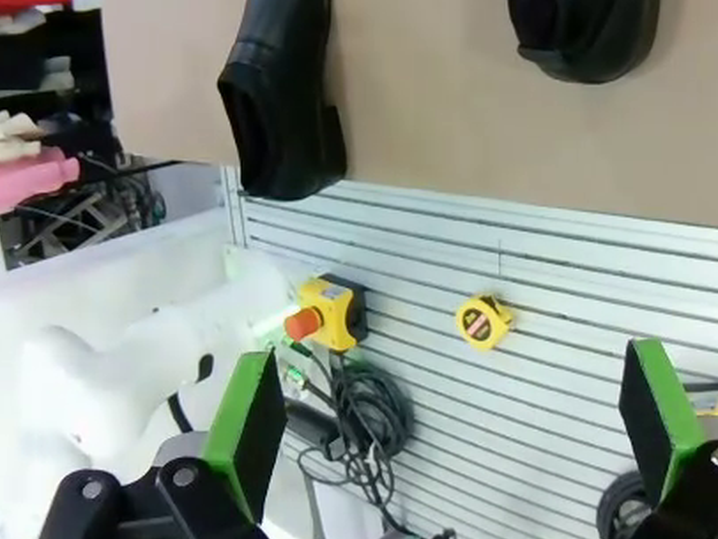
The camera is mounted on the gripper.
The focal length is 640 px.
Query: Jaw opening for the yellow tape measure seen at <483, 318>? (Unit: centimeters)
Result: 5.5 centimeters
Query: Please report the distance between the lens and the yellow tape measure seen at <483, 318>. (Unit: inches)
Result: 27.5 inches
